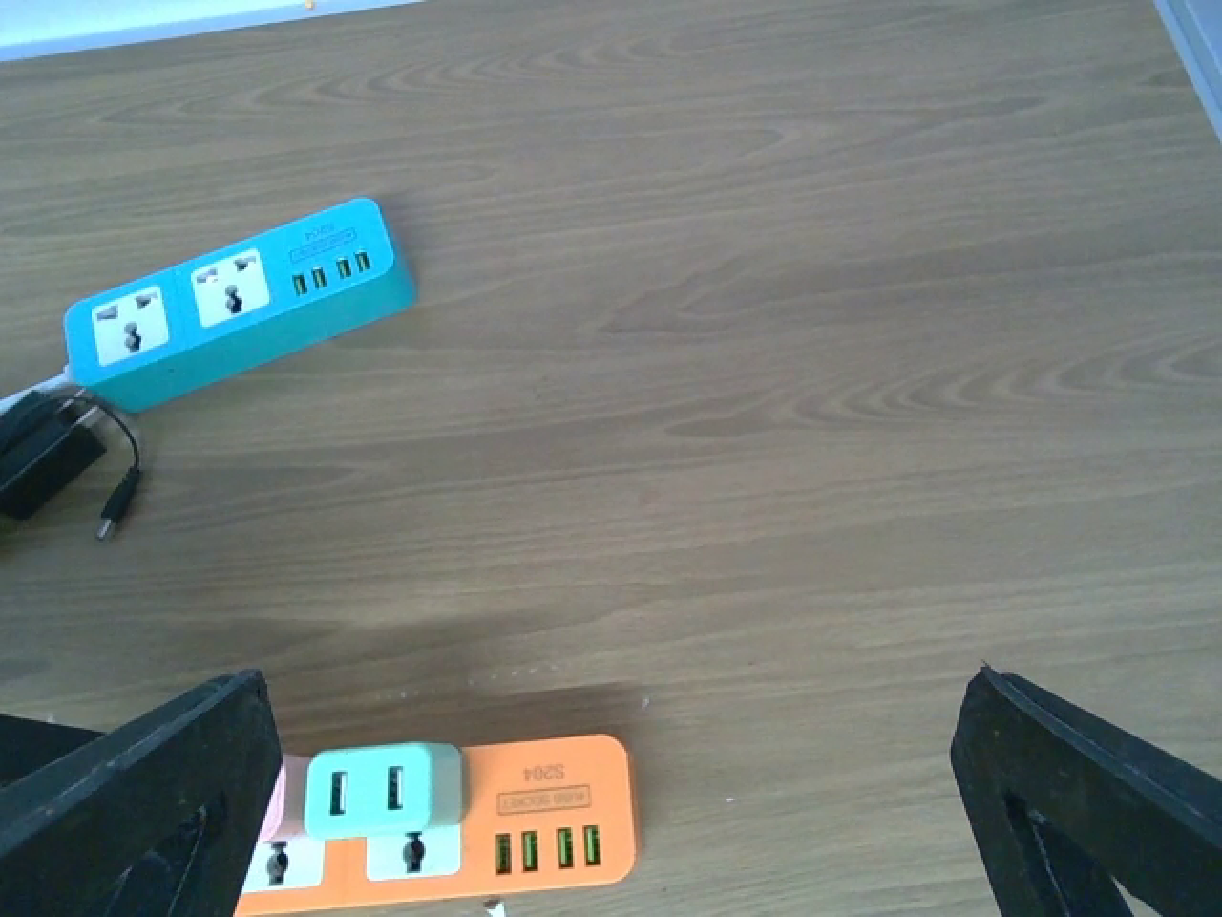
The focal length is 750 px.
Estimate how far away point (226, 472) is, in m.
0.352
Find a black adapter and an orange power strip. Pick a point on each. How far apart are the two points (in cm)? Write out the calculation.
Black adapter: pixel (48, 447), depth ≈ 33.6 cm
Orange power strip: pixel (548, 822), depth ≈ 26.0 cm
Difference in the image plane ≈ 26.9 cm
Depth difference = 33.6 - 26.0 = 7.6 cm
Distance = √(difference in the image plane² + depth difference²) = √(26.9² + 7.6²) = 28.0 cm
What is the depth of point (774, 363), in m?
0.350
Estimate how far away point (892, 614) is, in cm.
30.8
